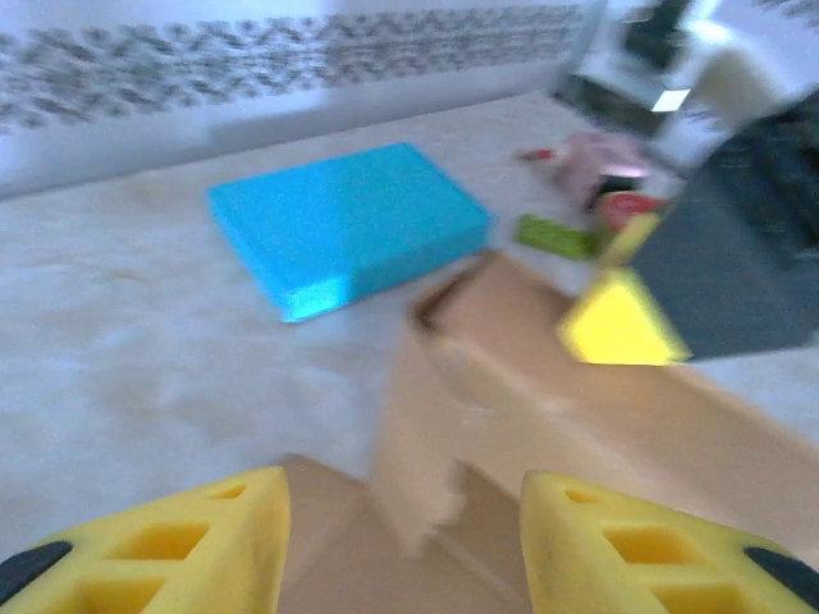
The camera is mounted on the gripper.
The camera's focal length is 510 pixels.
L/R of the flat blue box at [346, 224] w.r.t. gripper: Left.
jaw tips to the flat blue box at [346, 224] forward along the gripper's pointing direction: 12 in.
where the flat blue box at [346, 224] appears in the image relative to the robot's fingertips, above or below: Above.
